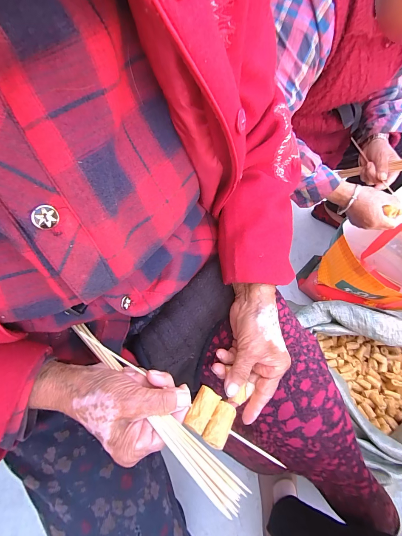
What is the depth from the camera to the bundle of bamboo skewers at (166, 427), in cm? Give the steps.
Edge pixels: (72, 328), (241, 497)
True size across the line of sight ≈ 22.5 cm
Size in pixels = √((241 - 72)² + (497 - 328)²) = 239 px
Focal length ≈ 270 px
Depth = focal length · true size / size in pixels = 270 · 22.5 / 239 = 25.4 cm
